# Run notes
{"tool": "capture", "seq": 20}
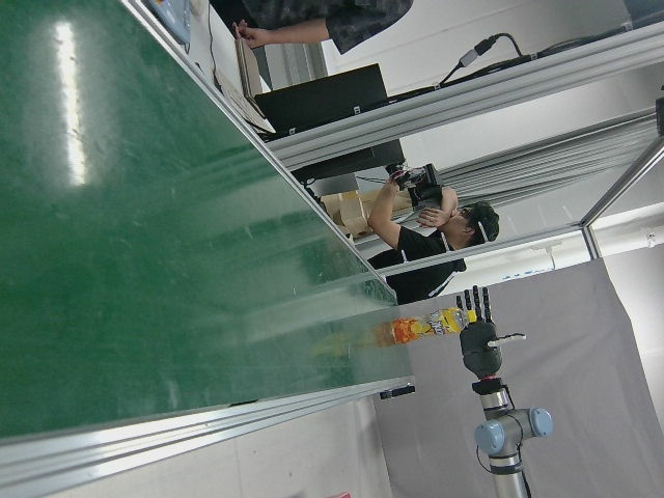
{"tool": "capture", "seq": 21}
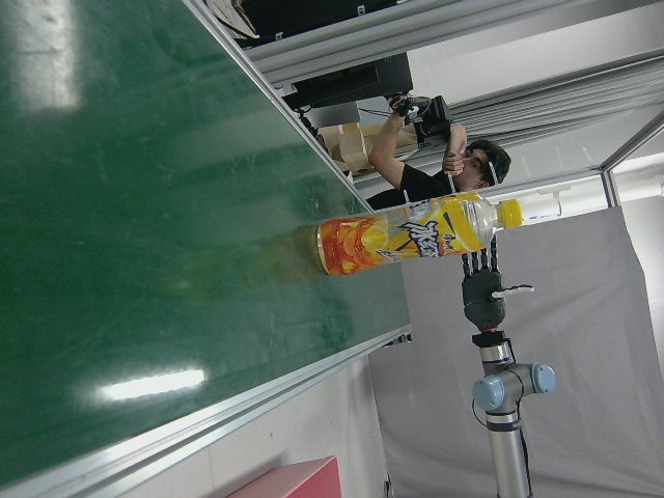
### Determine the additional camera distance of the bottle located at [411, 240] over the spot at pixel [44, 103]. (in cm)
34.3

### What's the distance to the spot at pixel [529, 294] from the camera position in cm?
160.6

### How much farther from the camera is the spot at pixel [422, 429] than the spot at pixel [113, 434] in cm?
148.4

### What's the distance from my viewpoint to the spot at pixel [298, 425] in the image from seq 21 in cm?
93.2

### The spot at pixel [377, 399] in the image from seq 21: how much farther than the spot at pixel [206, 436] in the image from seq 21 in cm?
147.8

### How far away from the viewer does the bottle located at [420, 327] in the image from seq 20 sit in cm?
140.9

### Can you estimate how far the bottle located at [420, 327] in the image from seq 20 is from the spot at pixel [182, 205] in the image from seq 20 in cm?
120.2

